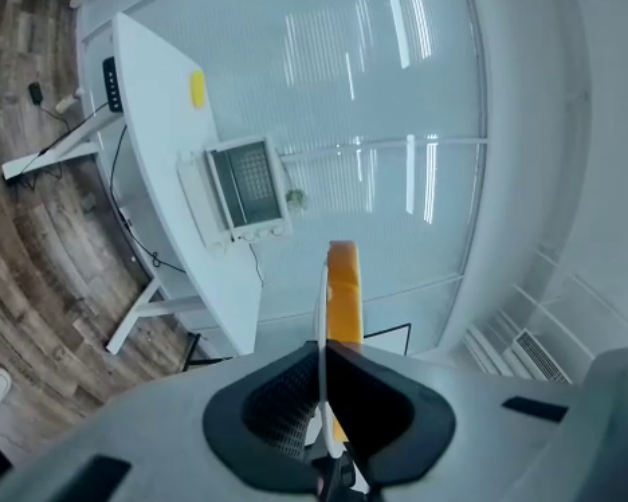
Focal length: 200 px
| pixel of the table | 154,153 |
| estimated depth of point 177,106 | 19 inches. |
